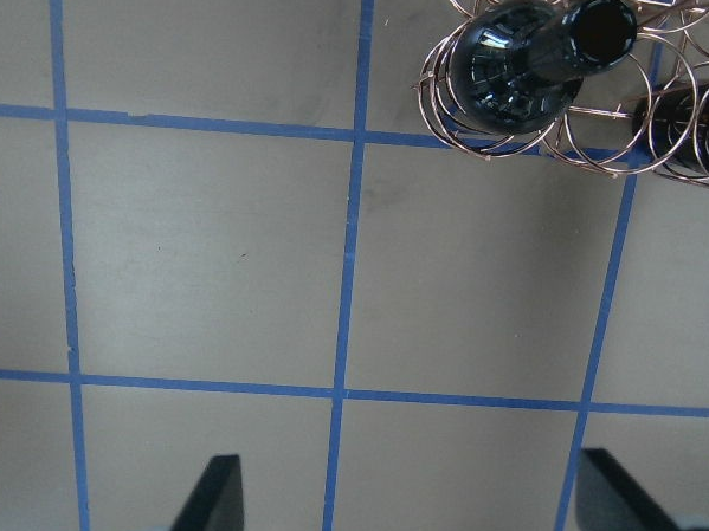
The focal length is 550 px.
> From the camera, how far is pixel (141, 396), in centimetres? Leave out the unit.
52.1
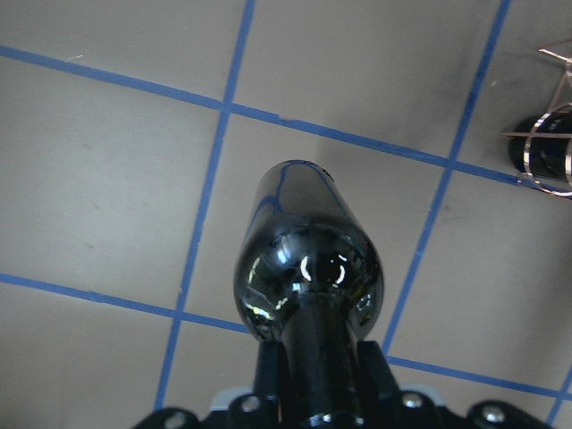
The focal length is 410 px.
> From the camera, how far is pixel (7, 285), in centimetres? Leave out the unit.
45.8
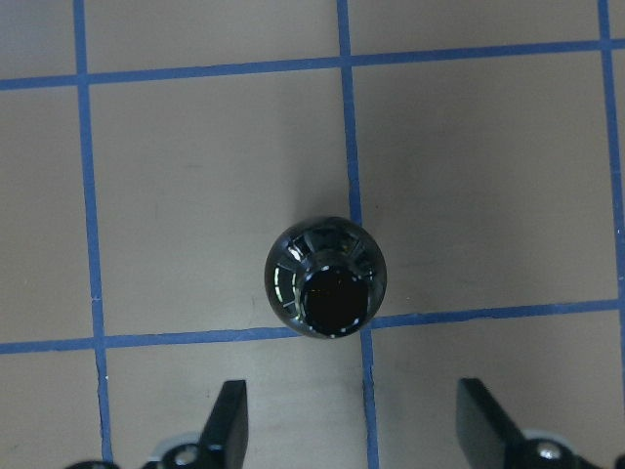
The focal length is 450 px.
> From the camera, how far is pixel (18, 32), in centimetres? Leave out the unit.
40.7
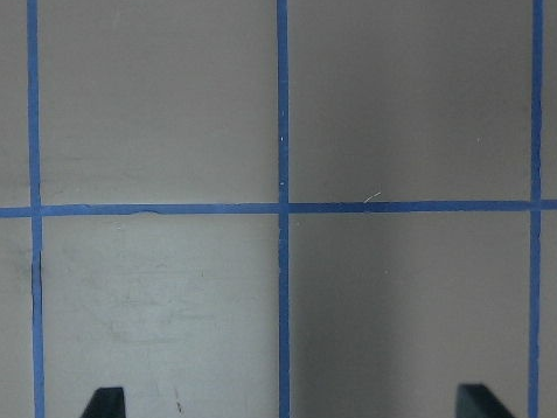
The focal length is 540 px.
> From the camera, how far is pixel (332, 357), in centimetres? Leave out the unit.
53.0
